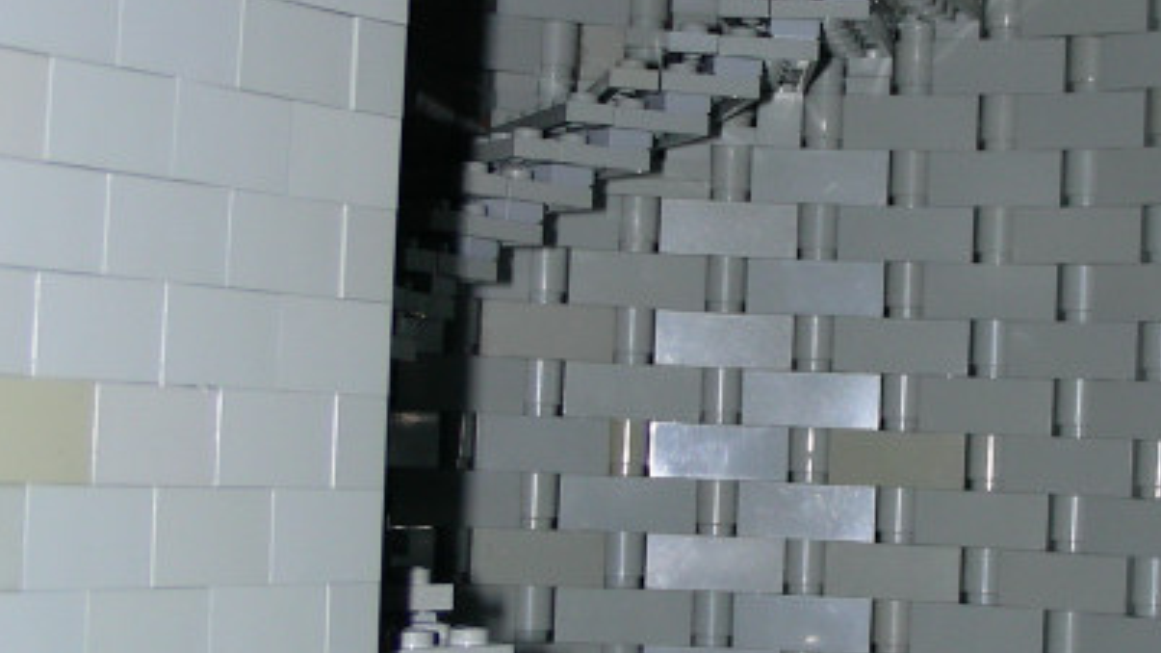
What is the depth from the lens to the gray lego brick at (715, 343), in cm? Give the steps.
Opposite edges: (654, 339), (793, 342)
Real size across the view ≈ 2.4 cm
Size in pixels = √((793 − 654)² + (342 − 339)²) = 139 px
Focal length ≈ 2530 px
Distance = focal length × real size / size in pixels = 2530 × 2.4 / 139 = 43.7 cm
